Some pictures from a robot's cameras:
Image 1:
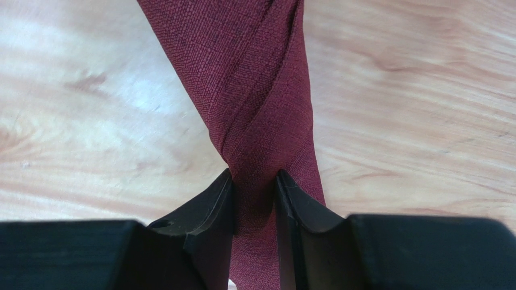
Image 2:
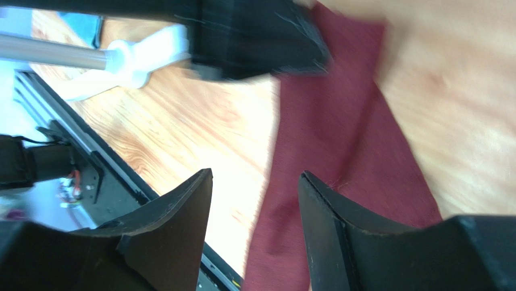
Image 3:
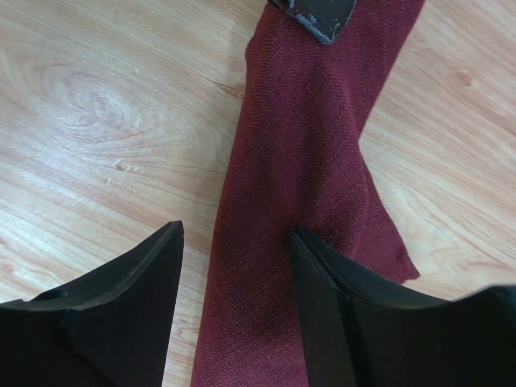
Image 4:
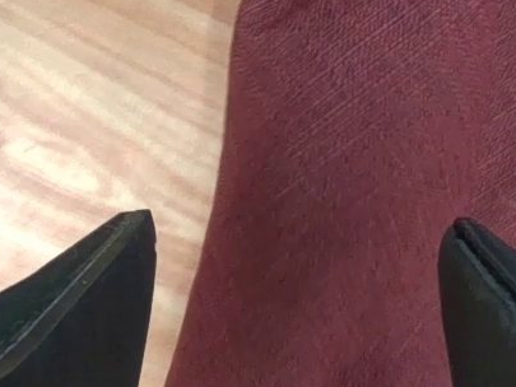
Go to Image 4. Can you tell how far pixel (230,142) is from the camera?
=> 207 millimetres
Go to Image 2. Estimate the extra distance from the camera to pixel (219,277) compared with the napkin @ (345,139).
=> 109 millimetres
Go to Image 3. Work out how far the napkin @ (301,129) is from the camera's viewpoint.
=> 150 millimetres
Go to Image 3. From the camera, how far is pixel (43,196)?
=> 156 millimetres
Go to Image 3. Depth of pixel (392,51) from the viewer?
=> 164 millimetres
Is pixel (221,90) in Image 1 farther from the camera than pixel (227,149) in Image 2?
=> No
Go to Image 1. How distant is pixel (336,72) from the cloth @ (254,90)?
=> 62 millimetres
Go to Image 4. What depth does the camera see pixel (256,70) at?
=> 205 millimetres
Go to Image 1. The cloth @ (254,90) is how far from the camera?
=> 102 millimetres
